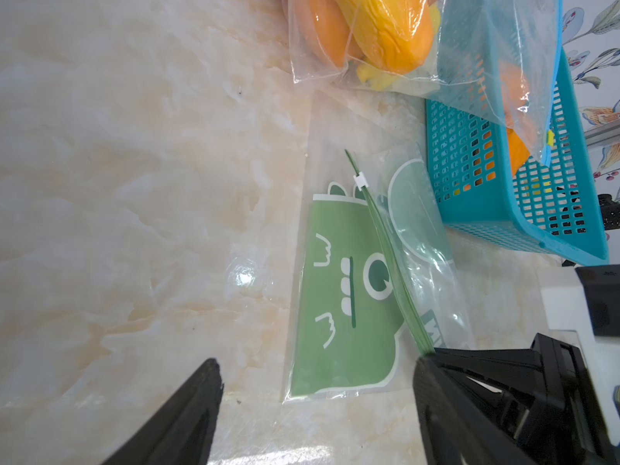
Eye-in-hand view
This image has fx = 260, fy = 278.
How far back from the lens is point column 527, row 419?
Estimated at 16.5 centimeters.
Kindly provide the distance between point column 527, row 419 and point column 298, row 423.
Somewhere around 15.4 centimeters.
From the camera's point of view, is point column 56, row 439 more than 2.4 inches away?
Yes
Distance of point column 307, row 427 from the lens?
20.3 centimeters, roughly.
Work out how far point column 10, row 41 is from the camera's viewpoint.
Its depth is about 15.5 centimeters.
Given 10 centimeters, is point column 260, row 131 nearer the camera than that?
No
